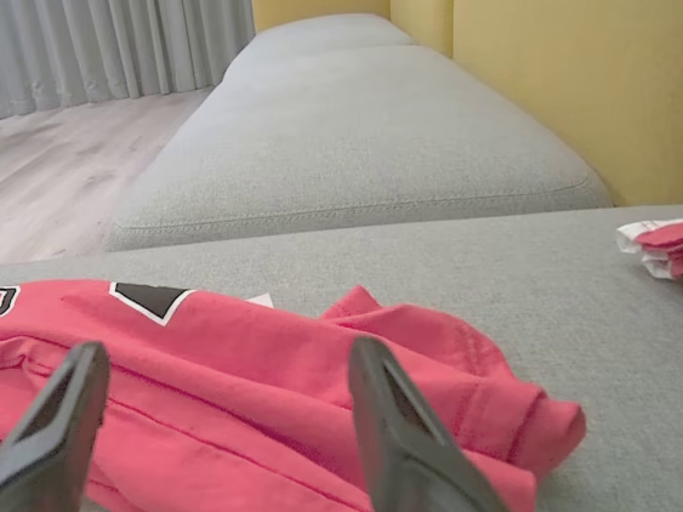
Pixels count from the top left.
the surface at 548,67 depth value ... 90.3 cm.
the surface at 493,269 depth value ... 38.3 cm.
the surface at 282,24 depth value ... 252.8 cm.
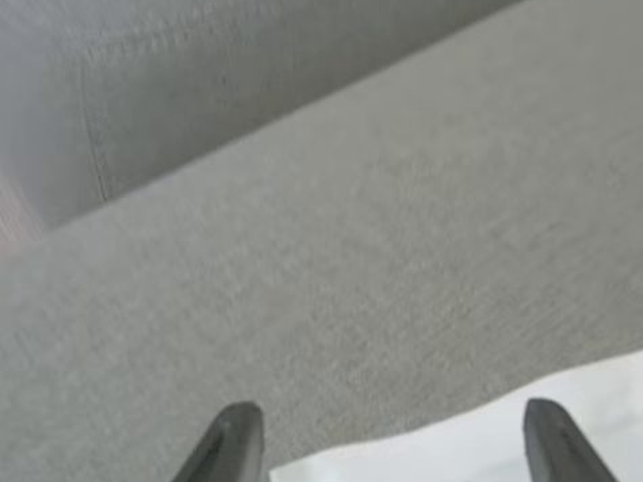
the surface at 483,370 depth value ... 17.4 cm.
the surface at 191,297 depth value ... 20.6 cm.
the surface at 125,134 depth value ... 36.5 cm.
